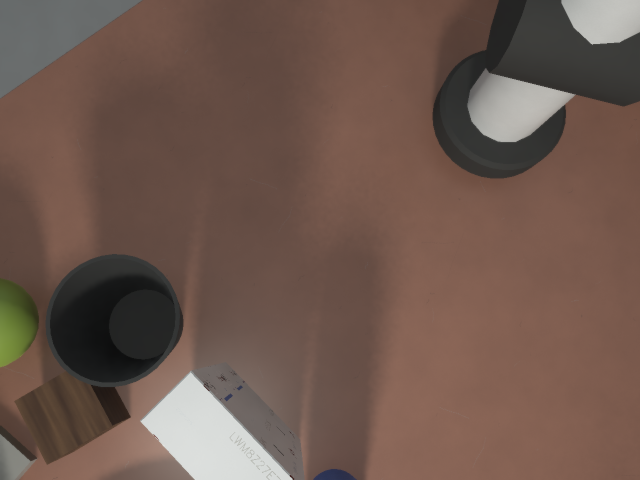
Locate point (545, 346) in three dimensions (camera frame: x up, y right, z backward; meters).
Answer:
(-0.093, 0.196, -0.518)

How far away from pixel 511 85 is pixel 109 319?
0.37 metres

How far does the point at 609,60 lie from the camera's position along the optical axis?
355 mm

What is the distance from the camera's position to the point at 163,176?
1.731 ft

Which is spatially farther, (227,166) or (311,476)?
(227,166)

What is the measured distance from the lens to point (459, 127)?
512 mm

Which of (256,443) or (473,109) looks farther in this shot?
(473,109)

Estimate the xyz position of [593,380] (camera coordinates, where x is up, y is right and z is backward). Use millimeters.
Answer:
(-122, 237, -514)

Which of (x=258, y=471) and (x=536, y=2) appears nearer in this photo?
(x=258, y=471)

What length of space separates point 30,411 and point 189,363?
0.403 feet

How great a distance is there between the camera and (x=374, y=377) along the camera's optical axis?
50.6cm

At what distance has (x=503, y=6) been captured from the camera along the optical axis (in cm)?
40.2

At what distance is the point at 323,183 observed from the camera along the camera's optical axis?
534mm

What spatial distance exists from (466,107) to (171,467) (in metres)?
0.39

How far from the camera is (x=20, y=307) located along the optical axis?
45.4 centimetres

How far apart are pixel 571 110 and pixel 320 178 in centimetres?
24.6

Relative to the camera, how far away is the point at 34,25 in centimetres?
119.3

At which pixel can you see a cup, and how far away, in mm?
[113,320], 499 mm
